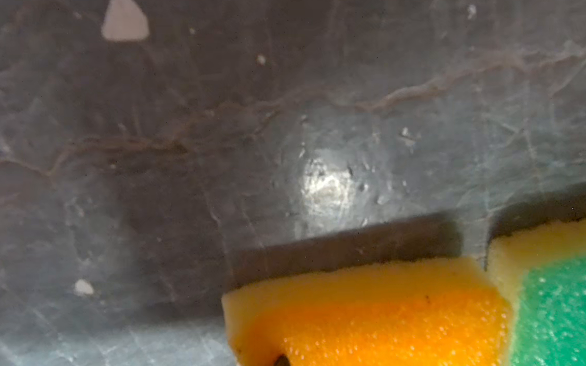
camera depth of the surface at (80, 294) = 8.8cm
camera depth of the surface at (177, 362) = 10.5cm
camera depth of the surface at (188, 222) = 8.6cm
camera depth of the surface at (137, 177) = 7.9cm
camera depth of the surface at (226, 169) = 8.2cm
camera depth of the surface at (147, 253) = 8.7cm
